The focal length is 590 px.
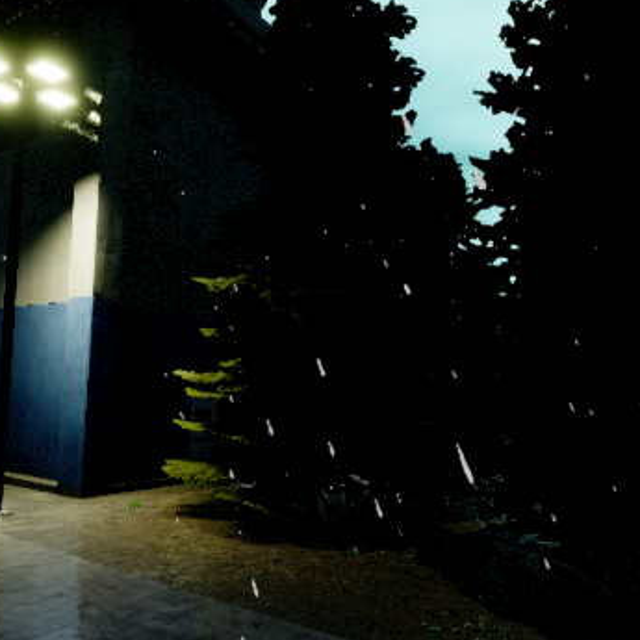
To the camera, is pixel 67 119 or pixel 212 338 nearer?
pixel 212 338

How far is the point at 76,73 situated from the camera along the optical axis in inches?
669

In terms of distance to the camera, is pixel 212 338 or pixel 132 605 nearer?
pixel 132 605

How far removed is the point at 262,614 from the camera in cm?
710

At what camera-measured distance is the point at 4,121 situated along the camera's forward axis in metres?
18.9

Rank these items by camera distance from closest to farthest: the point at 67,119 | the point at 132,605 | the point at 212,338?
the point at 132,605 < the point at 212,338 < the point at 67,119

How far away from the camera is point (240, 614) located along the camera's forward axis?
703cm

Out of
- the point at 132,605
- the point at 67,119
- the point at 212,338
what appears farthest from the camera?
the point at 67,119

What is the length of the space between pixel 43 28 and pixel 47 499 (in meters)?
14.3

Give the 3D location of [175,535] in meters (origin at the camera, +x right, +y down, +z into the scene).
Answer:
(-2.90, 4.27, 11.22)

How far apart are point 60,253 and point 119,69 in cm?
531

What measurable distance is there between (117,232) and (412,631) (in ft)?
40.8

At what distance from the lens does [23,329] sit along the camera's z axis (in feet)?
55.6

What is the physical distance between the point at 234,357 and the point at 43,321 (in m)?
6.37

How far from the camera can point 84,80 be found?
1600 cm

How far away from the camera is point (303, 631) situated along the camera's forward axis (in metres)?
6.70

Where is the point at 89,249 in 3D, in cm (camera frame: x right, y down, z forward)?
(-611, -184, 1510)

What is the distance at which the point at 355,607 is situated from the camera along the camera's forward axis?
26.4 ft

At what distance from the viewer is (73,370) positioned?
1488 centimetres

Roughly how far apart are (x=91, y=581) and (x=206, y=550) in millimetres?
2869

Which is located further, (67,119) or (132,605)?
(67,119)

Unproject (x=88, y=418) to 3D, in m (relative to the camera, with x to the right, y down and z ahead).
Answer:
(-6.05, 2.55, 14.57)

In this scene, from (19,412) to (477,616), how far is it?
14.0 metres
